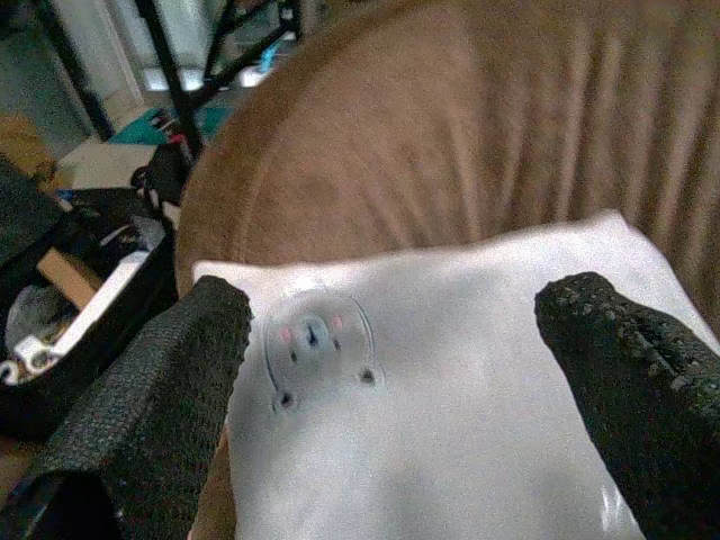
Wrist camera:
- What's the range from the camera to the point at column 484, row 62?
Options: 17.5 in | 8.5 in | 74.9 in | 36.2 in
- 17.5 in
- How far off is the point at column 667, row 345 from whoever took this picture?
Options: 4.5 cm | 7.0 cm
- 7.0 cm
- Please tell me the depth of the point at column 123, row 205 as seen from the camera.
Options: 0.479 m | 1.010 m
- 1.010 m
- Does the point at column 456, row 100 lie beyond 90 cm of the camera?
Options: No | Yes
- No
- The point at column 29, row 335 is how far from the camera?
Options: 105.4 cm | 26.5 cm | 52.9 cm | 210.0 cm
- 105.4 cm
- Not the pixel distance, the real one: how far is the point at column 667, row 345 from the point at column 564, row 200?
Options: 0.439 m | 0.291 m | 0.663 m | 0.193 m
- 0.439 m
